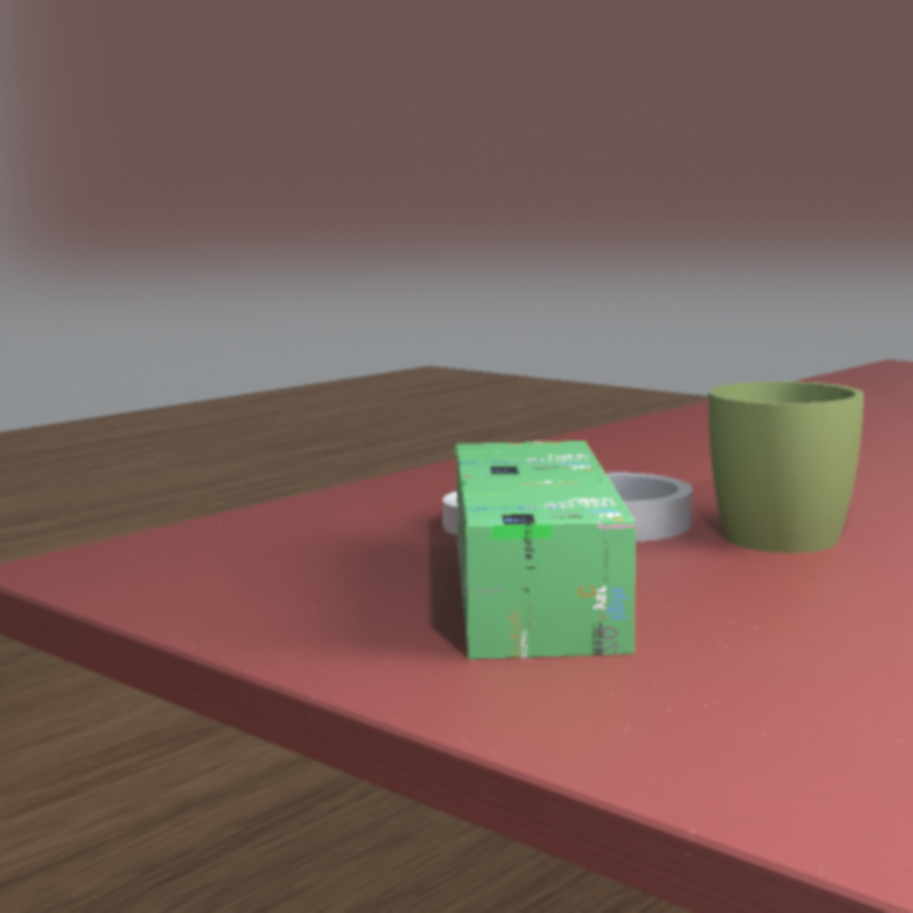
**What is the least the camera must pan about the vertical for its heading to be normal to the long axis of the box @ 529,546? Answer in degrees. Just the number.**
89

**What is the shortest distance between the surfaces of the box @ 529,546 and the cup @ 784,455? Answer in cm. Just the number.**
7.9

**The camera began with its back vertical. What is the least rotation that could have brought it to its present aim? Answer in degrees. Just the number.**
11

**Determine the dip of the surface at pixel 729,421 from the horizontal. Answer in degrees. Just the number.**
88

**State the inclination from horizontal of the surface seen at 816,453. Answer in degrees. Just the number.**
86

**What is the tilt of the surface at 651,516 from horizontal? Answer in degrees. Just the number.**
90

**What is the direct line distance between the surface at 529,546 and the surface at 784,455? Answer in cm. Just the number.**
23.0

